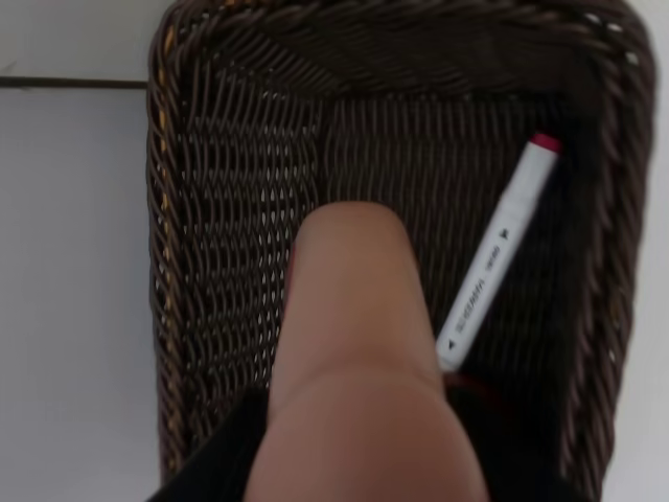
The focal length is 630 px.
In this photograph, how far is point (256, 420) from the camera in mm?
105

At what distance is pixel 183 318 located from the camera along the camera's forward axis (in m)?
0.294

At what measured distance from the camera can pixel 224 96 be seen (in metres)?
0.277

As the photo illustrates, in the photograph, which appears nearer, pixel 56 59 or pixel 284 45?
pixel 284 45

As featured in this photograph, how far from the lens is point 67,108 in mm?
312

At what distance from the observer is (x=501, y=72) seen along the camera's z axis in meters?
0.254

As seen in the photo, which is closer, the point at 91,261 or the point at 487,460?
the point at 487,460

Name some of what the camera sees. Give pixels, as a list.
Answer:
- pink bottle (361,366)

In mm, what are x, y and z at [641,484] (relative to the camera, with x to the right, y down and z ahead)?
(140, 106, 296)

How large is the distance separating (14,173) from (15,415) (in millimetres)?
133

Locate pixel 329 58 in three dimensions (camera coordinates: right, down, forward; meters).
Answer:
(-0.004, -0.084, 0.271)

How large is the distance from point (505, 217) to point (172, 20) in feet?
0.522

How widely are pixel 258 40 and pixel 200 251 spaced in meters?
0.096

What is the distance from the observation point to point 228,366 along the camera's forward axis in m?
0.323

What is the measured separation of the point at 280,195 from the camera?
314 mm

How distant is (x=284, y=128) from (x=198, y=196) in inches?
2.23

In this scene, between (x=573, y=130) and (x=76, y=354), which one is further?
(x=76, y=354)

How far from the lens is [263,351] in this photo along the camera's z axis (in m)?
0.338
